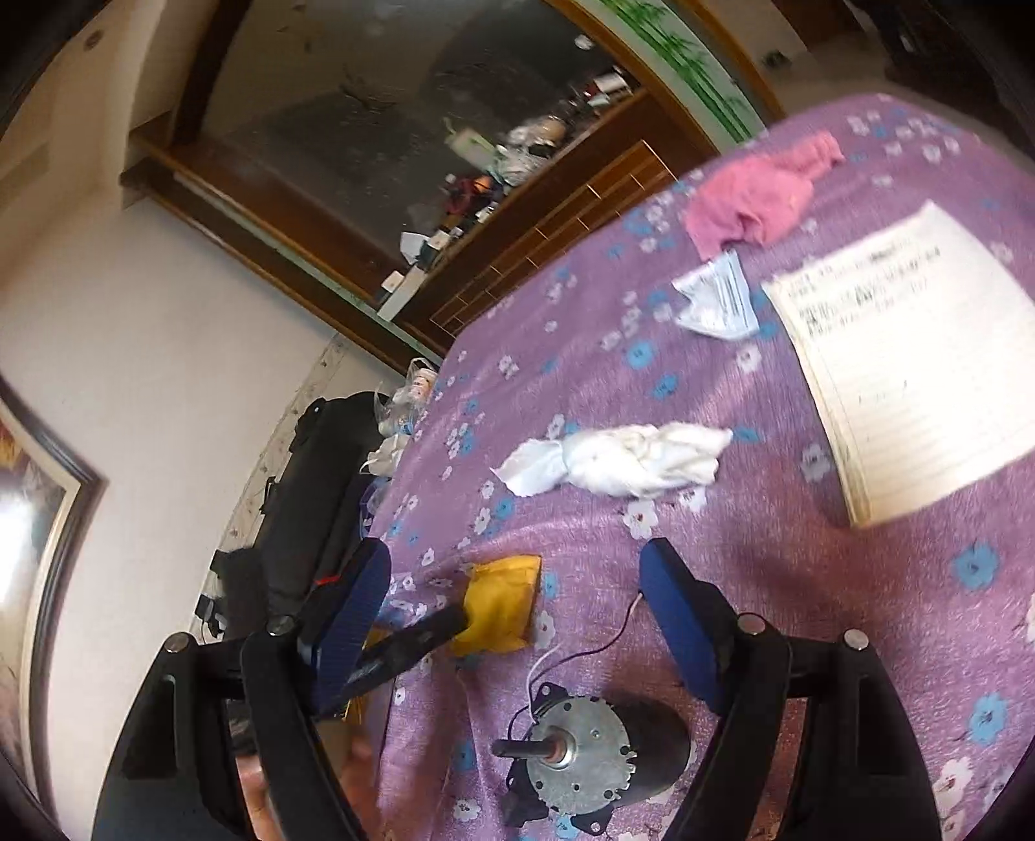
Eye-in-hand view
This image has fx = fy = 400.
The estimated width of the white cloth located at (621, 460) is 43 millimetres.
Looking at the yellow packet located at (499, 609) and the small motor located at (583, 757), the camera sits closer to the small motor.
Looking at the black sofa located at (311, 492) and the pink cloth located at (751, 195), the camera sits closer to the pink cloth.
